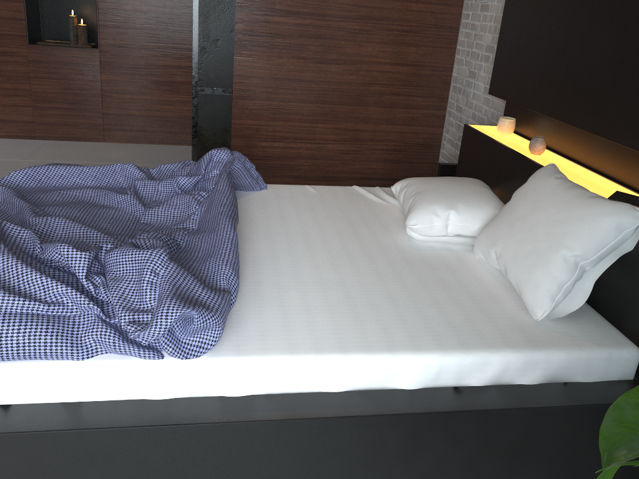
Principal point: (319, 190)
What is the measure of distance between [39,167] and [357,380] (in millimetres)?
1575

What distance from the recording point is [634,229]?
1654mm

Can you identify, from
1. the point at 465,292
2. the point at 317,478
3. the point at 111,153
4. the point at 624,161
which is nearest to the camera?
the point at 317,478

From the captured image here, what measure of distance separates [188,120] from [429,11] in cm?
232

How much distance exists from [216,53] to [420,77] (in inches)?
55.1

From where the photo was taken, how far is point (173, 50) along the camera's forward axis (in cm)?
467

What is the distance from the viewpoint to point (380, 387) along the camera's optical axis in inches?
60.2

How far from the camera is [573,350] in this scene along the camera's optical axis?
160 cm

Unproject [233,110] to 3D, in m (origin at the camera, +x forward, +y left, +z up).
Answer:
(3.70, 0.58, 0.53)

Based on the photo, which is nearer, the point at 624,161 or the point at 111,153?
the point at 624,161

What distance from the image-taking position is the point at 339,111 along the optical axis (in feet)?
12.5

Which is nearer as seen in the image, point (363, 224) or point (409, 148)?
point (363, 224)

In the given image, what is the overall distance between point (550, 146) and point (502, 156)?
0.23m

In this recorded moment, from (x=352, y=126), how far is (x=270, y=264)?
2.08m

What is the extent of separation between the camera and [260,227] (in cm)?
225

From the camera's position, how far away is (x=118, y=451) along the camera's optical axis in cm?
133

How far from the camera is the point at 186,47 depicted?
4679mm

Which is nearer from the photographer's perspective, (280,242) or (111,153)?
(280,242)

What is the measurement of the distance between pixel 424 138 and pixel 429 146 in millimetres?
71

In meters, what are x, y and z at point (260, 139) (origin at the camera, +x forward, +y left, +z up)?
(3.79, 0.41, 0.35)

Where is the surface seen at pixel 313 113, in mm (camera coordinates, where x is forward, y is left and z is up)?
(3793, 41, 527)

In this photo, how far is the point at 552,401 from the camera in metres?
1.53

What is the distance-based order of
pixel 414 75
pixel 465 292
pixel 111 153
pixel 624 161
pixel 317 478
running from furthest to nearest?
pixel 111 153 → pixel 414 75 → pixel 624 161 → pixel 465 292 → pixel 317 478
